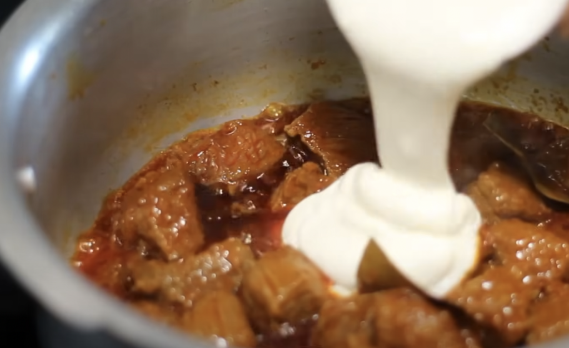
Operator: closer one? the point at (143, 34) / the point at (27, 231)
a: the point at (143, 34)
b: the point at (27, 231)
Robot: b
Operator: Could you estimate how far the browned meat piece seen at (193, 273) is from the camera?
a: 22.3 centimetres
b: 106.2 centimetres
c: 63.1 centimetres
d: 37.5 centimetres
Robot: d
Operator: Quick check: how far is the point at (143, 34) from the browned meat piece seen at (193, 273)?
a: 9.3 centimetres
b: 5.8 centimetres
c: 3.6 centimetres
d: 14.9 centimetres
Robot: a
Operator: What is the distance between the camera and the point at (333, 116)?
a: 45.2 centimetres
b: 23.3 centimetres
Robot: a
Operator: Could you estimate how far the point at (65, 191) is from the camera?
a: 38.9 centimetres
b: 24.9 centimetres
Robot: a
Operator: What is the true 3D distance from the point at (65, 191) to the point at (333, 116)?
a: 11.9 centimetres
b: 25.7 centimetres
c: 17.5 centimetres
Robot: a
